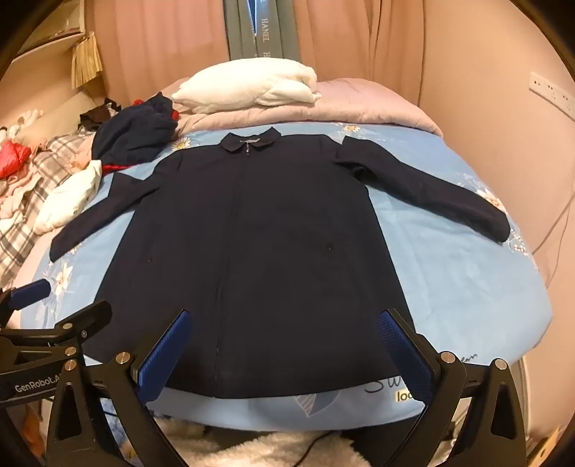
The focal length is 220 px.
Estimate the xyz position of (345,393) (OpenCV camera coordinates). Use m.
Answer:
(0.052, 0.129, 0.158)

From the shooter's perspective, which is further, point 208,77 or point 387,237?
point 208,77

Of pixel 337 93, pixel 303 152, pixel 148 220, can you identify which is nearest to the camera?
pixel 148 220

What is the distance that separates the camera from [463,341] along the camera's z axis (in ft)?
0.539

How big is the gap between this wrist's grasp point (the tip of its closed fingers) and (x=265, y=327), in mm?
90

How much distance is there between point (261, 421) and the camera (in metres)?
0.148

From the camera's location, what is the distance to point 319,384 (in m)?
0.164

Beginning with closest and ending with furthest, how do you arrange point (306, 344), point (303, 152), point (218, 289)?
point (306, 344)
point (218, 289)
point (303, 152)

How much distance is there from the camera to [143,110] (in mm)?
483

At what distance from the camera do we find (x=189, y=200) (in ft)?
1.184

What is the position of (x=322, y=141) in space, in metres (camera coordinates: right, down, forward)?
(0.081, -0.235, 0.454)

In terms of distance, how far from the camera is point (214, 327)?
20.9cm

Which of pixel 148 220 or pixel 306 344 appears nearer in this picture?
pixel 306 344

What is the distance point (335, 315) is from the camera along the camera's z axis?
205mm

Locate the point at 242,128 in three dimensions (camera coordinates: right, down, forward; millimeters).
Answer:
(-134, -361, 601)

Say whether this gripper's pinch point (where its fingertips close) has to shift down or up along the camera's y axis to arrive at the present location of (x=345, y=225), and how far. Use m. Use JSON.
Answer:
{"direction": "up", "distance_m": 0.064}

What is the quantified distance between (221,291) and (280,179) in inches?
8.65

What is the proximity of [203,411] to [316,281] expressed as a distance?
0.178 metres

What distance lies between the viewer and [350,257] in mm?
249

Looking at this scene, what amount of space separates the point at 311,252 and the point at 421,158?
1.223 feet

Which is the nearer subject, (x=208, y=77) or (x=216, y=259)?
(x=216, y=259)

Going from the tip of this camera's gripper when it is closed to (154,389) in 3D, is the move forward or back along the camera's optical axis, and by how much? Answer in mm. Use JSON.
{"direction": "back", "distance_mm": 68}

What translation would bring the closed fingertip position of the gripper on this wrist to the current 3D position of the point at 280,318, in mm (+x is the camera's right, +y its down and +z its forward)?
(-7, 34, 80)

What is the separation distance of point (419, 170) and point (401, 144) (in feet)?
0.535

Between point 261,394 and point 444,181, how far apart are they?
0.444 metres

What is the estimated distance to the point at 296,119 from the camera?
591 millimetres

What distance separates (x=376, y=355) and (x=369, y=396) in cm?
4.0
